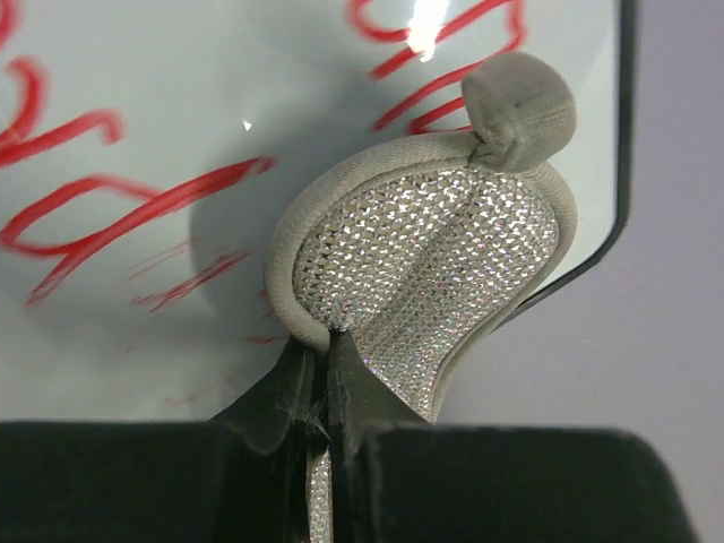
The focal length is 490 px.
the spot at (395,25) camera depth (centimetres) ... 9.9
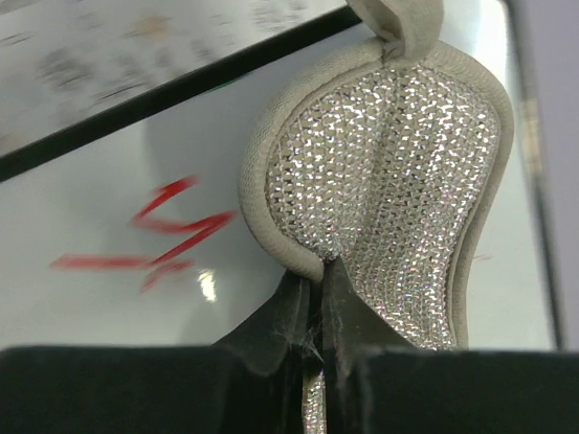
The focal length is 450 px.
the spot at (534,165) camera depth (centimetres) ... 14.5
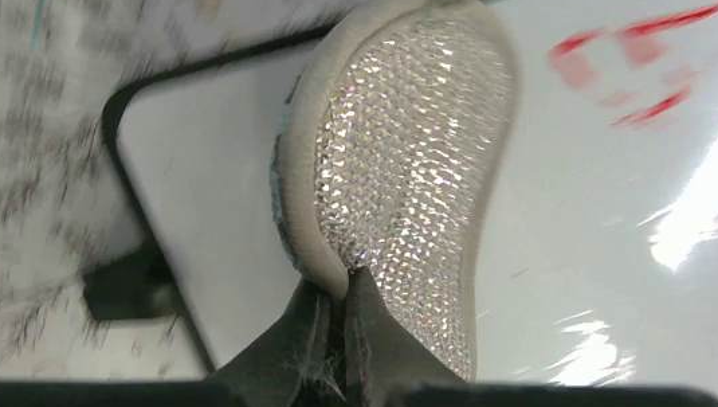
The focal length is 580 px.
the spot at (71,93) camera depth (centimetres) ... 18.5
